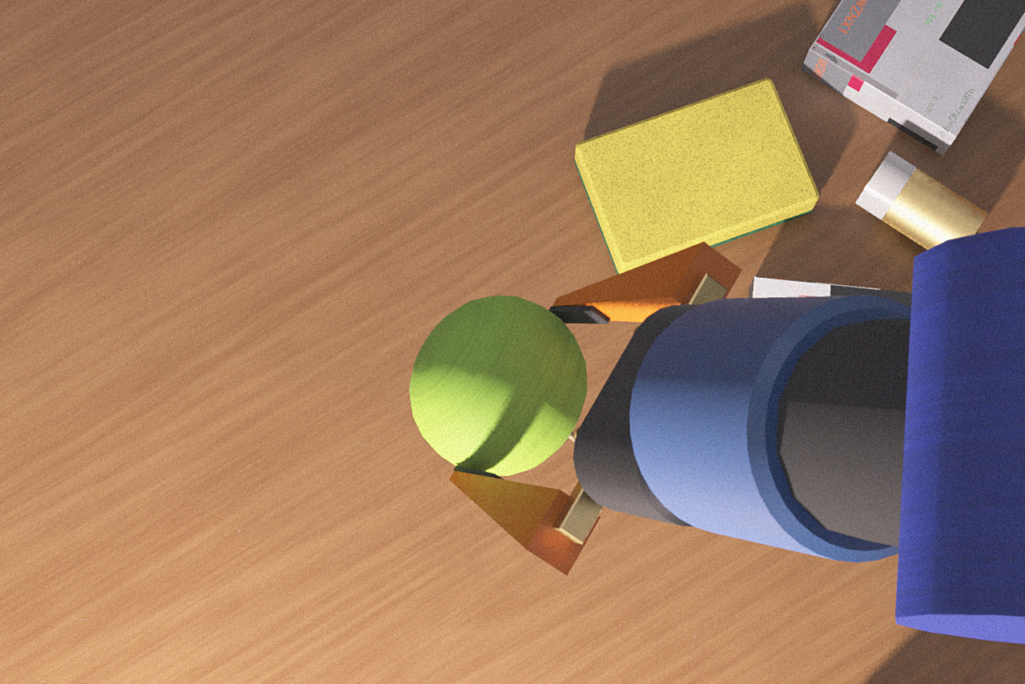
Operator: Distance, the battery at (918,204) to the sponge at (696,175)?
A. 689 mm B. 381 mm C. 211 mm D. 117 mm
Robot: D
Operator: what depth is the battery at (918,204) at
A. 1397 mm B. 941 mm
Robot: B
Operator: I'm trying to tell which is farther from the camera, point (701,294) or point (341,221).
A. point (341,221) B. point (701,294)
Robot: A
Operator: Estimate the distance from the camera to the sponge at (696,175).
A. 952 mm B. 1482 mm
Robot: A
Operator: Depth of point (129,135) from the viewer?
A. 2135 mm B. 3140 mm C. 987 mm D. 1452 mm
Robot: C
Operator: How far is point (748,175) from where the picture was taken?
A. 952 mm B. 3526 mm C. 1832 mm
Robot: A
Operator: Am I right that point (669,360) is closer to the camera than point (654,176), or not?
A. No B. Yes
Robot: B
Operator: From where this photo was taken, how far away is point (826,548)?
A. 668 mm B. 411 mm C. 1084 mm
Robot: B
